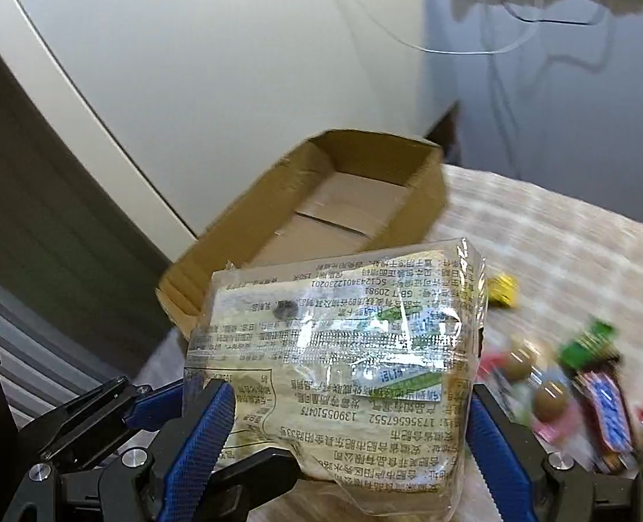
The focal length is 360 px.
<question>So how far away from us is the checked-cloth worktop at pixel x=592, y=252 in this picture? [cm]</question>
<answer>23.6cm</answer>
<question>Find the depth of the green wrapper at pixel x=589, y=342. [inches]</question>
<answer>7.4in</answer>
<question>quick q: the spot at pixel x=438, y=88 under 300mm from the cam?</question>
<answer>No</answer>
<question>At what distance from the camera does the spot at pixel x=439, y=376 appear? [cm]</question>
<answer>9.5cm</answer>
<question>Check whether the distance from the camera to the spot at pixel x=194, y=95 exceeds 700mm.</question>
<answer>No</answer>
